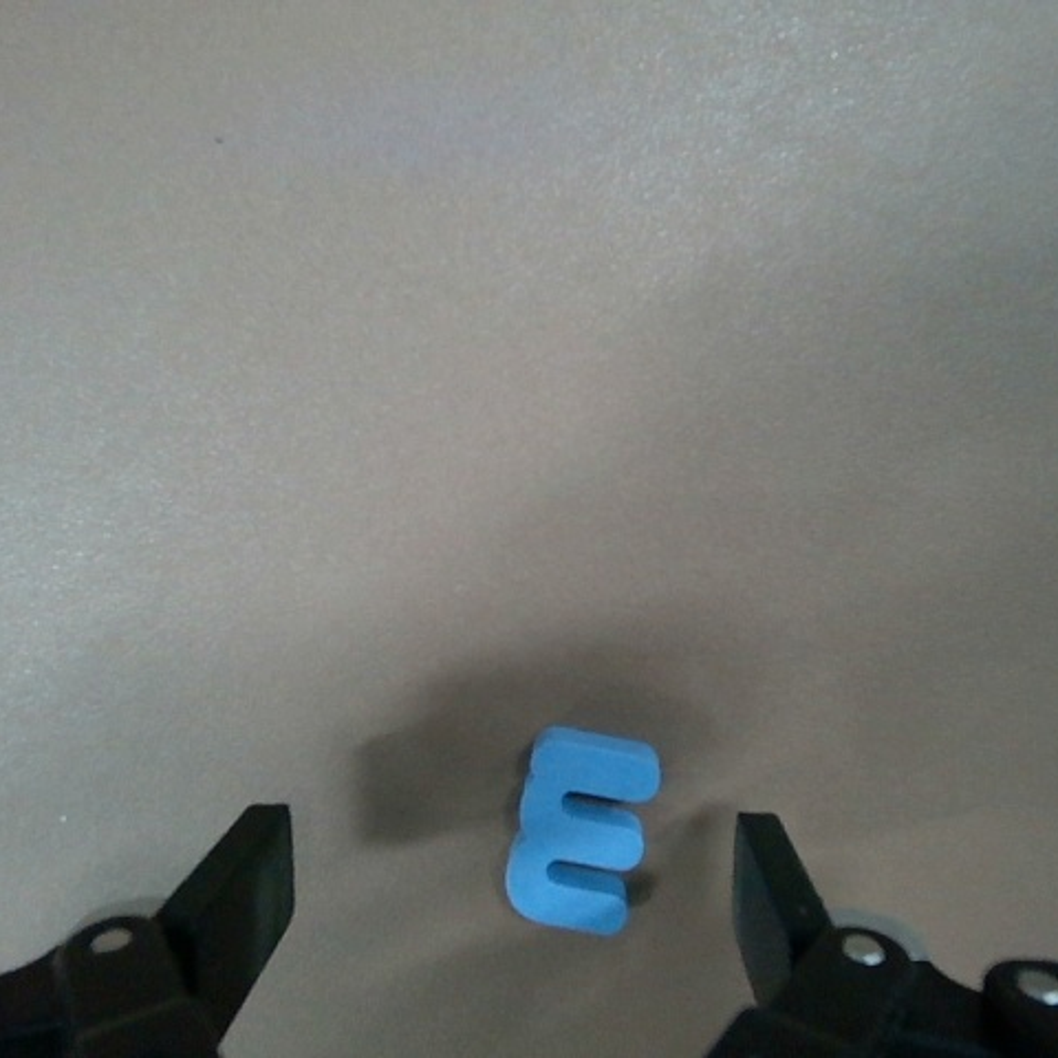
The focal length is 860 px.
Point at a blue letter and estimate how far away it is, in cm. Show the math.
Location: (580, 827)
Edges: (561, 926), (602, 734)
Apparent size = sqrt((602 - 561)**2 + (926 - 734)**2) = 196 px
Physical size ~ 3.7 cm
Depth = focal length * physical size / apparent size = 860 * 3.7 / 196 = 16.2 cm
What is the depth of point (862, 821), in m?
0.164
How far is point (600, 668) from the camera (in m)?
0.159
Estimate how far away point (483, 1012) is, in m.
0.170
